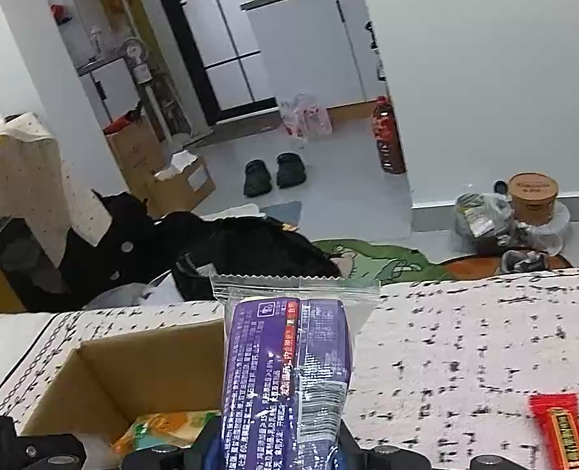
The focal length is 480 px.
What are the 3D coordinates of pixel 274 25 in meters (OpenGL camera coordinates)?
(-0.073, 1.104, -2.335)

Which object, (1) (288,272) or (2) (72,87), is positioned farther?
(2) (72,87)

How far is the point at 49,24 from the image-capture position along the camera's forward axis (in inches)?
60.06

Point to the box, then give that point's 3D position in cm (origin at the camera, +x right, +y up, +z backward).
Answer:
(111, 378), at (-13.1, -10.2, -32.3)

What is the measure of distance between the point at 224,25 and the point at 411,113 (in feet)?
6.923

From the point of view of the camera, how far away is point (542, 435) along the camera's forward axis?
23.7cm

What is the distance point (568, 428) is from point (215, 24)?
3.145 meters

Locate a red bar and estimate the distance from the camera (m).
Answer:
[564, 442], 0.215 m

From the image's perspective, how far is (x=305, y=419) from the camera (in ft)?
0.372

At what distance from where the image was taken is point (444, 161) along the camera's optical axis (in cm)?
126.9

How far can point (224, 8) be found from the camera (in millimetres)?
2839

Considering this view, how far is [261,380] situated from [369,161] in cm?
183.7

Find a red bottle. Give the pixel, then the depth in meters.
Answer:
(388, 144), 1.667 meters

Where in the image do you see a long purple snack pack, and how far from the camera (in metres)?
(287,403), 0.117 metres

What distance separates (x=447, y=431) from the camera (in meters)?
0.267

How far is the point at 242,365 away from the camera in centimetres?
12.7

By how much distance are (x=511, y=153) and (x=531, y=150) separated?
0.181 feet

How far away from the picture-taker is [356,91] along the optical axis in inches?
94.90

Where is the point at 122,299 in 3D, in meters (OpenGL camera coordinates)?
(-0.490, -0.179, -1.334)

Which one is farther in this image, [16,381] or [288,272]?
[288,272]

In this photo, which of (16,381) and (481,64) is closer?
(16,381)
